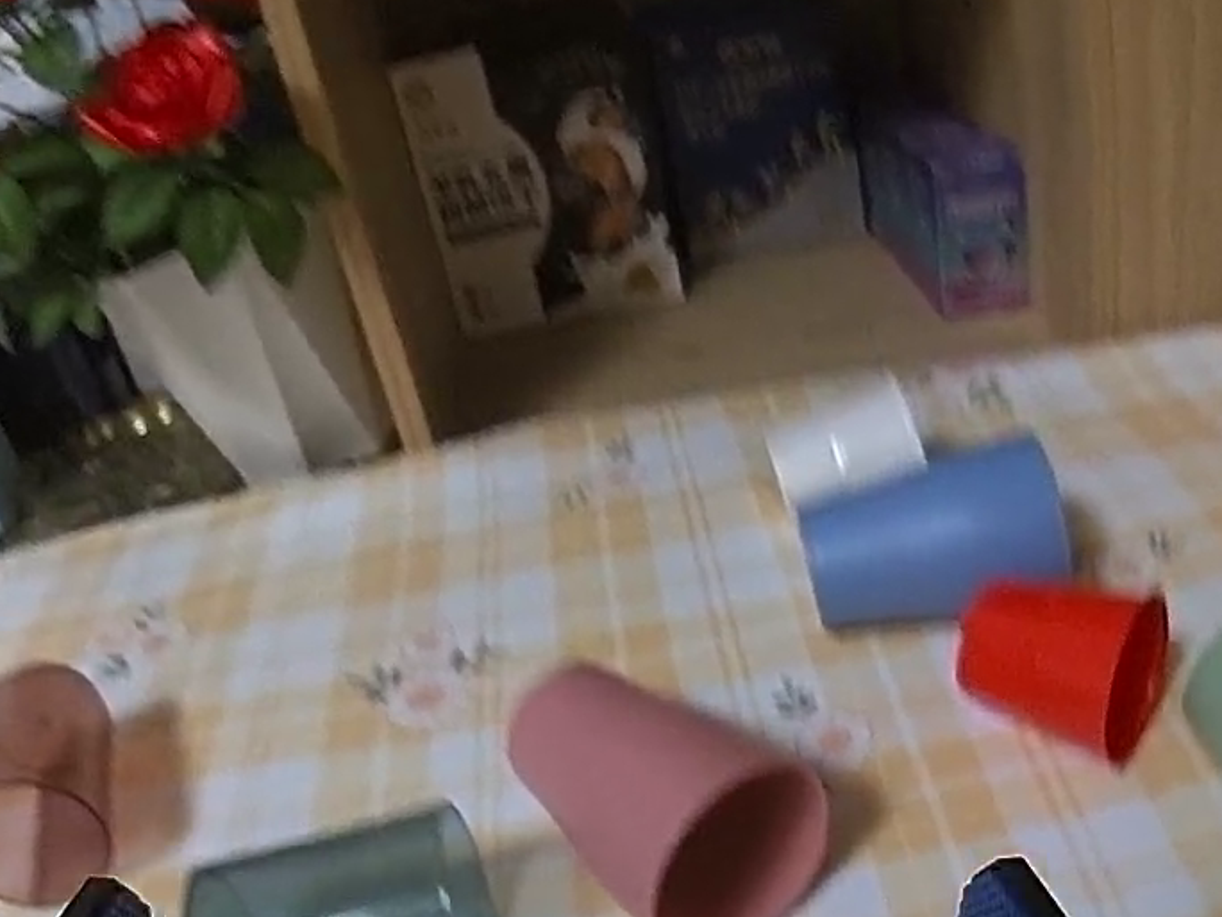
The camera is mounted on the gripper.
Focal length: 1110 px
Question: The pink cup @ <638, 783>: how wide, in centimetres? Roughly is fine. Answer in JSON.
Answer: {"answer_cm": 6}

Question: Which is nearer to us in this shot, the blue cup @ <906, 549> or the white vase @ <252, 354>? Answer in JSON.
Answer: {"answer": "blue cup"}

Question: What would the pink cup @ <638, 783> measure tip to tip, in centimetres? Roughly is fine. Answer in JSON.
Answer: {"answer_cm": 12}

